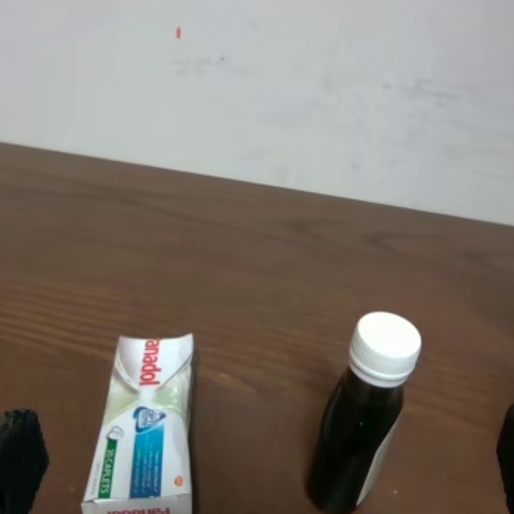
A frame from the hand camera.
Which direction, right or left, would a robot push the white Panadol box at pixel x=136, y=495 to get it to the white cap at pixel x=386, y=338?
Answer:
right
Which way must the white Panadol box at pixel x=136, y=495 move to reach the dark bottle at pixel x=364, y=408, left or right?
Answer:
right
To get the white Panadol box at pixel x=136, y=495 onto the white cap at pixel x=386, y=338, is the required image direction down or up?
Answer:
up
